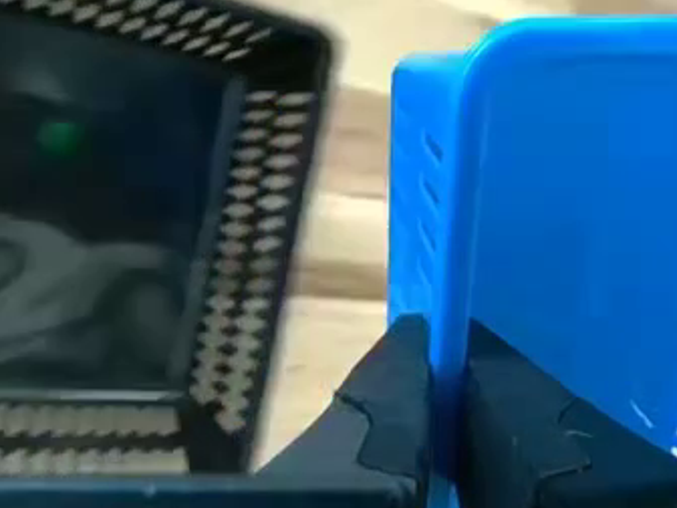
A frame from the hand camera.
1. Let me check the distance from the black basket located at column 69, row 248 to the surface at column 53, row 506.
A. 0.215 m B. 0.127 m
A
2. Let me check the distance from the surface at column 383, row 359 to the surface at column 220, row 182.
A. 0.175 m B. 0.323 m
A
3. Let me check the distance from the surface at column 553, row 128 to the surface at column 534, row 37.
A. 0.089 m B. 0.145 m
A
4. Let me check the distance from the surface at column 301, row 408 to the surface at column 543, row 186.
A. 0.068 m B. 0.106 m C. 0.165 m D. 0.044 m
C
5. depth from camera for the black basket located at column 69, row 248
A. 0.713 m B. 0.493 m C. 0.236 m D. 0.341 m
C
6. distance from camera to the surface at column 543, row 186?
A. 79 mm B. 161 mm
B
